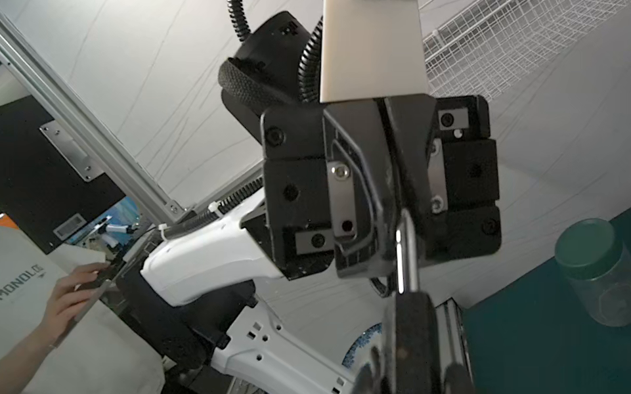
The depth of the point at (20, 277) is 51.2 inches.
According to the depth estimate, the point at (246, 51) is 10.3 inches from the camera.
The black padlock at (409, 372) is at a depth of 3.5 inches.
